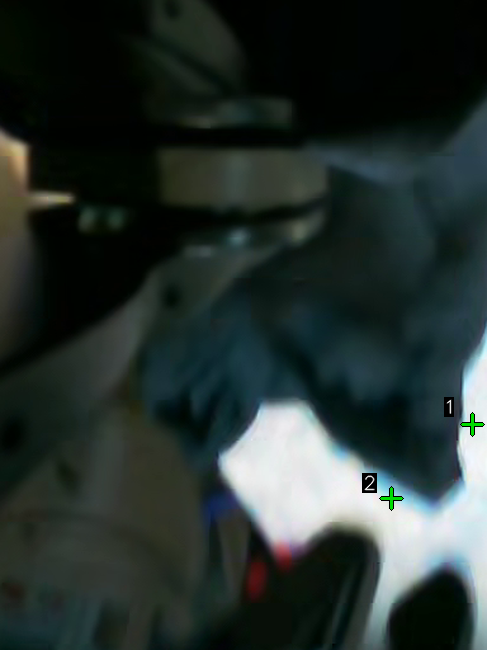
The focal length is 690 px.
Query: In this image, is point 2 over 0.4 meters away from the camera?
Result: Yes
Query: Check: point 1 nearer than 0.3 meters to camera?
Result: No
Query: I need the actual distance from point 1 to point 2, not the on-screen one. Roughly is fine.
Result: Approximately 0.13 meters
